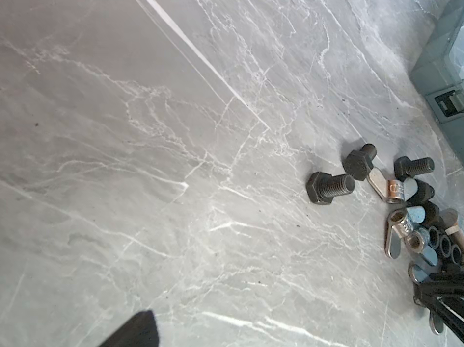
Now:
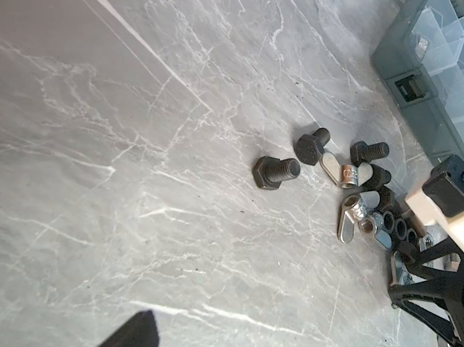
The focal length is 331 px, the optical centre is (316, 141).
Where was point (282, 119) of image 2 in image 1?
[331, 136]
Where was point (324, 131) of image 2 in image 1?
[371, 147]
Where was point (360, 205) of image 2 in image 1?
[406, 220]
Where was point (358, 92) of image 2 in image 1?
[399, 108]
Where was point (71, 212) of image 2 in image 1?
[152, 226]
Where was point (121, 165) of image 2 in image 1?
[192, 181]
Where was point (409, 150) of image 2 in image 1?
[448, 164]
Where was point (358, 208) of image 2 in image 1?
[405, 223]
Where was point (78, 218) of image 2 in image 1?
[158, 232]
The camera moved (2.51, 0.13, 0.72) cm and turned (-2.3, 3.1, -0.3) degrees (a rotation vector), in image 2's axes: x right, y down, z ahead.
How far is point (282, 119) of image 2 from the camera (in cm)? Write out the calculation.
Match in image 1: (331, 136)
Lens distortion: small
Without the rotation = (331, 136) rotated by (2.3, -3.1, 0.3) degrees = (313, 123)
Parallax in x = 313 - 282 = 31 px
Pixels from centre = 313 - 316 = -3 px
Depth = (focal length * move right - pixels from centre * move ahead) / parallax = (331 * 2.51 - (-3) * 0.72) / 31 = (830.81 - (-2.16)) / 31 = 832.97 / 31 = 26.9 cm
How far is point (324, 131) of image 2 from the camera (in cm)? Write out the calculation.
Match in image 1: (371, 147)
Lens distortion: small
Without the rotation = (371, 147) rotated by (2.3, -3.1, 0.3) degrees = (353, 134)
Parallax in x = 353 - 324 = 29 px
Pixels from centre = 353 - 316 = 37 px
Depth = (focal length * move right - pixels from centre * move ahead) / parallax = (331 * 2.51 - 37 * 0.72) / 29 = (830.81 - 26.64) / 29 = 804.17 / 29 = 27.7 cm
